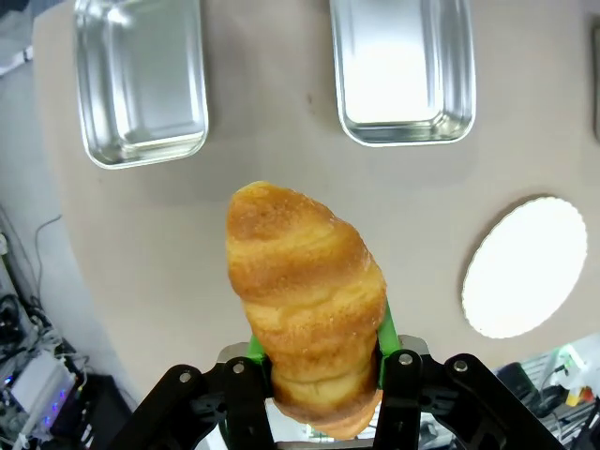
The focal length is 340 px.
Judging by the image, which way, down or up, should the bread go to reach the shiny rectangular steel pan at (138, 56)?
up
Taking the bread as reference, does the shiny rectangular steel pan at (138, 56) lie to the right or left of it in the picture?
left
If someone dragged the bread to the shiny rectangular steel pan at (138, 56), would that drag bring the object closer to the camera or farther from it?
farther
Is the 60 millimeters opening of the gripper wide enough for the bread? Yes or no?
Yes
